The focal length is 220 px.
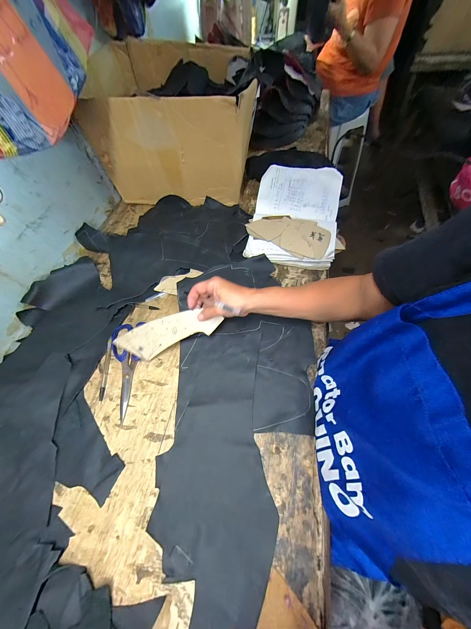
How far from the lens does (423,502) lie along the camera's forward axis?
17.1cm

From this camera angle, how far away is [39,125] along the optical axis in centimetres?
29.6

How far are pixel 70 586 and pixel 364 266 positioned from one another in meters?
1.723

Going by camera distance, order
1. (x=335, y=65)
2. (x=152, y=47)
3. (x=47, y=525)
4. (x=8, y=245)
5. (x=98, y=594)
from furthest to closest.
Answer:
(x=335, y=65)
(x=152, y=47)
(x=8, y=245)
(x=47, y=525)
(x=98, y=594)

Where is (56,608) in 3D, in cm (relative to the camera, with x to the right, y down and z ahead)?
(-21.7, 35.7, 26.6)

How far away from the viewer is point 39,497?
0.323 m

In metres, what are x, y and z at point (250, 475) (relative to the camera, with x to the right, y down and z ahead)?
(0.022, 0.239, 0.325)

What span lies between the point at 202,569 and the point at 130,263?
56.0 cm

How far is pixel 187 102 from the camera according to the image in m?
0.421

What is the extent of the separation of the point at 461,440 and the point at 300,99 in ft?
3.149

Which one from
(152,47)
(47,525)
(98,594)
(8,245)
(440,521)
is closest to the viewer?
(440,521)

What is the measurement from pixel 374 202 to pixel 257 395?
73.52 inches

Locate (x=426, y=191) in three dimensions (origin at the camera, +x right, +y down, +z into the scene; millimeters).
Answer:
(1306, -835, 1494)

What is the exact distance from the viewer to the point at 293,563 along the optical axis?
277 mm

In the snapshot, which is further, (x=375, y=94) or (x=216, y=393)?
(x=375, y=94)

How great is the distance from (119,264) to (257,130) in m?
0.646

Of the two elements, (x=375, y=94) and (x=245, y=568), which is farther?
(x=375, y=94)

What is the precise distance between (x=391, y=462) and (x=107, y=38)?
103.0 centimetres

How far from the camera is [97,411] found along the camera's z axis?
1.255 ft

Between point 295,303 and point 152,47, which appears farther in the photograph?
point 152,47

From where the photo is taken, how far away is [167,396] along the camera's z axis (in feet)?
1.276

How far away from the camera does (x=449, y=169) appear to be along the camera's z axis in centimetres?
141.5

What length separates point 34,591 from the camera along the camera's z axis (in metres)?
0.269
